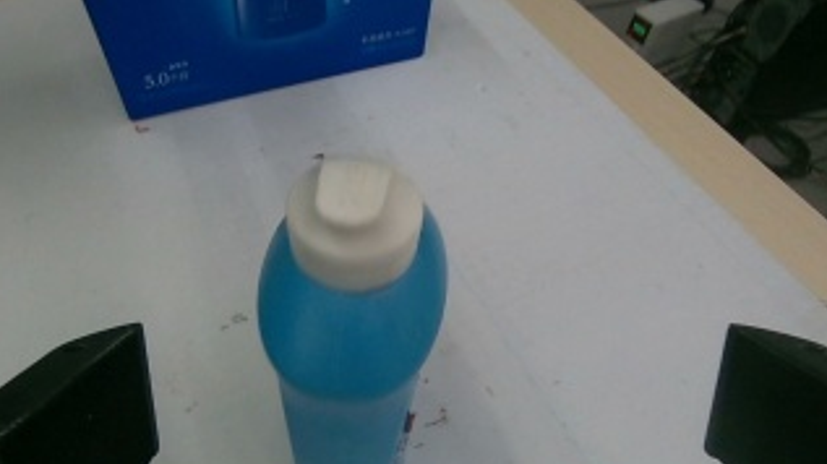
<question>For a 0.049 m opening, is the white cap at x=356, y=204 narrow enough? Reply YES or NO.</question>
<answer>YES</answer>
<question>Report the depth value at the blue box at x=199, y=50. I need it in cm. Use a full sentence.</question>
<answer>The depth of the blue box at x=199, y=50 is 39.9 cm.</answer>
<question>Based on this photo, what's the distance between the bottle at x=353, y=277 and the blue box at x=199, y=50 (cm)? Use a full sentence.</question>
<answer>In the real scene, the bottle at x=353, y=277 and the blue box at x=199, y=50 are separated by 34.4 cm, point to point.</answer>
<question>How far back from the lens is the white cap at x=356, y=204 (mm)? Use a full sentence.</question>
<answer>The camera sees the white cap at x=356, y=204 at a depth of 122 mm.</answer>
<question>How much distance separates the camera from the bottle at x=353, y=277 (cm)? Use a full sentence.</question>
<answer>The bottle at x=353, y=277 appears at a camera distance of 12.9 cm.</answer>
